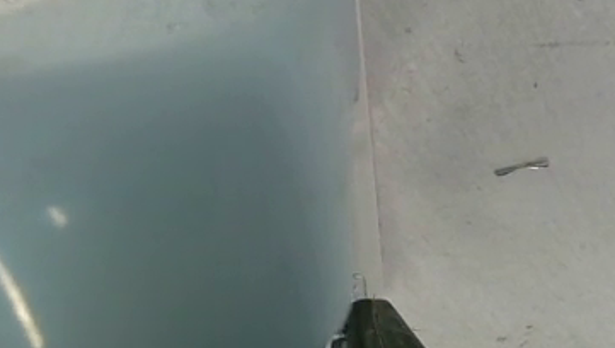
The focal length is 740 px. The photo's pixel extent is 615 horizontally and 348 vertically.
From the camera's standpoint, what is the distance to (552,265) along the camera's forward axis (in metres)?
0.193

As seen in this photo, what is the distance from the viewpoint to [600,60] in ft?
0.498

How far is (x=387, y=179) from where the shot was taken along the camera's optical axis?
17.6cm

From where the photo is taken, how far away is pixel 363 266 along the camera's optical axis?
19.6 cm

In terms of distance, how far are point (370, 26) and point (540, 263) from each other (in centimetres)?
8.4

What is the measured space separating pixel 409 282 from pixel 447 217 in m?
0.026

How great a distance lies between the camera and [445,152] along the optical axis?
6.67 inches

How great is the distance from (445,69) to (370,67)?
0.051 feet

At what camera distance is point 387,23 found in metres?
0.148

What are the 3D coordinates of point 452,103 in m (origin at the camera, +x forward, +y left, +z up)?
(0.161, -0.032, 0.015)

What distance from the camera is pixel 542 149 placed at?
0.168m

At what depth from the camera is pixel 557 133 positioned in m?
0.165

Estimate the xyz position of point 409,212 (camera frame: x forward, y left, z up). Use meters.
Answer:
(0.182, -0.025, -0.010)

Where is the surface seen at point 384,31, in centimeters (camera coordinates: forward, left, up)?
(15.0, -1.5, 2.8)

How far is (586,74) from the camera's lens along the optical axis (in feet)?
0.507
